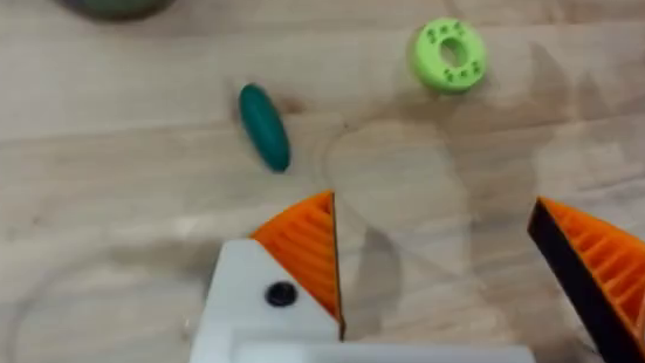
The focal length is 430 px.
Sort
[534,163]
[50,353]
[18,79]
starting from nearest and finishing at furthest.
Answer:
[50,353] → [18,79] → [534,163]

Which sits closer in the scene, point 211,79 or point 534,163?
point 211,79

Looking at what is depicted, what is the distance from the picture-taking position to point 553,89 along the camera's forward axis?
0.54 meters

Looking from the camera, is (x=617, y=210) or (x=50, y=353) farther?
(x=617, y=210)

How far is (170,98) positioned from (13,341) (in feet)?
0.80

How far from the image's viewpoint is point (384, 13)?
504mm

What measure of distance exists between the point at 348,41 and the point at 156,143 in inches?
9.22

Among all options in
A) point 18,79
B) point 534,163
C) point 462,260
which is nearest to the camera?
point 18,79

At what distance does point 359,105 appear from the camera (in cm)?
46.9

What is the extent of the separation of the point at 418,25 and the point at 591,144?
27.4 cm

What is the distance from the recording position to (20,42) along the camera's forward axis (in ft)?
1.30

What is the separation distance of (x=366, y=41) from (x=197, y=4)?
0.19 meters

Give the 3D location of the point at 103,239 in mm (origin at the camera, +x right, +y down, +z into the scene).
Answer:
(-192, 51, 379)

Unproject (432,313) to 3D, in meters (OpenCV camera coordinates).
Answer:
(0.117, 0.140, 0.445)

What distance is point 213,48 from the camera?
17.36 inches

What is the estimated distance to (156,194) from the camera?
397 mm

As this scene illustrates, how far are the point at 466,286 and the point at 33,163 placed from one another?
1.430 feet

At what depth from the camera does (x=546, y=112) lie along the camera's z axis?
534 millimetres

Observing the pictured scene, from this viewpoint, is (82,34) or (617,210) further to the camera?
(617,210)

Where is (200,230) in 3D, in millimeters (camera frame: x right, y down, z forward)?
(-113, 46, 401)

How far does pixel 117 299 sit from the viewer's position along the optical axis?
0.37 m

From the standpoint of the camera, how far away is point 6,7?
400 millimetres

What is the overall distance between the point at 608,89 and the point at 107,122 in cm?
61.4
